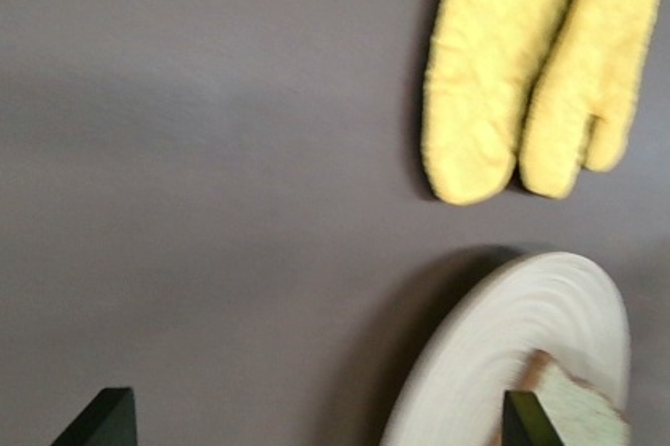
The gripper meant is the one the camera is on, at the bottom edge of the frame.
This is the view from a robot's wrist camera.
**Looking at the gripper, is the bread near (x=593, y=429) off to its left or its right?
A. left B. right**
B

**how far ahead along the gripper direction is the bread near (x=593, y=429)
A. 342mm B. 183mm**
A

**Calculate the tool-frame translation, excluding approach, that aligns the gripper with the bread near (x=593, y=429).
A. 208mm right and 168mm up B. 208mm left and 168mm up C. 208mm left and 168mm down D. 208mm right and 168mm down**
D

